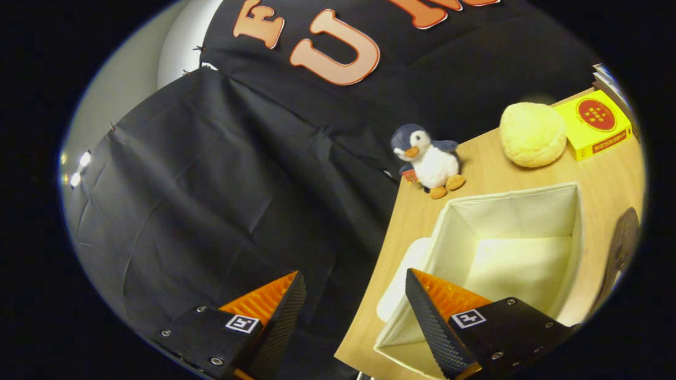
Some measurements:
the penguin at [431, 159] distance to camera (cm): 46.0
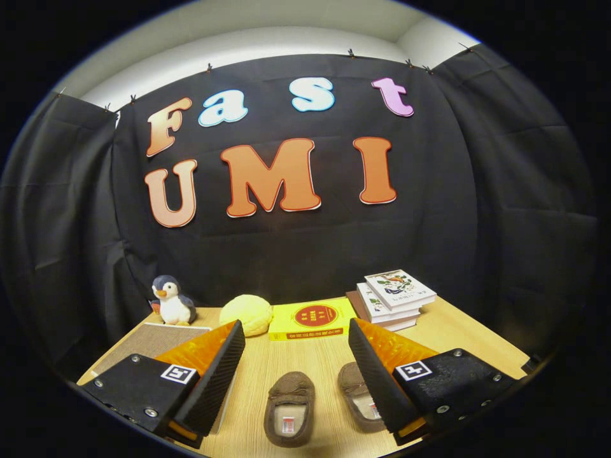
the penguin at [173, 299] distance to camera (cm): 56.3
